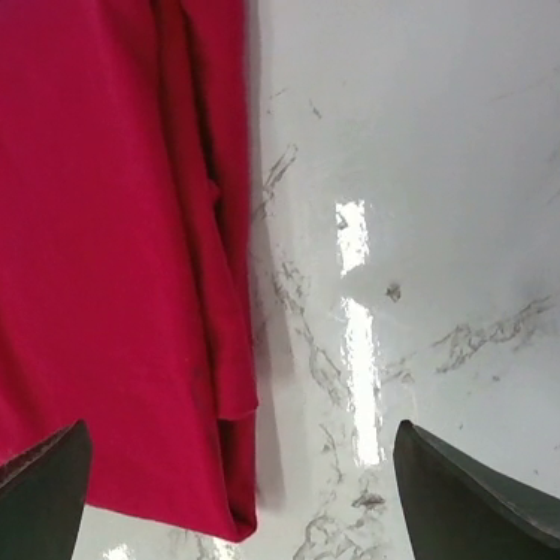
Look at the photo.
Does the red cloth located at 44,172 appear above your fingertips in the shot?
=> yes
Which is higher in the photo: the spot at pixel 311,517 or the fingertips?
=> the fingertips
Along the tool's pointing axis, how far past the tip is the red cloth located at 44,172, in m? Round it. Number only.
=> 0.11
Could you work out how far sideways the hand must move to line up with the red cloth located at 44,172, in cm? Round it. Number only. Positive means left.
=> +7
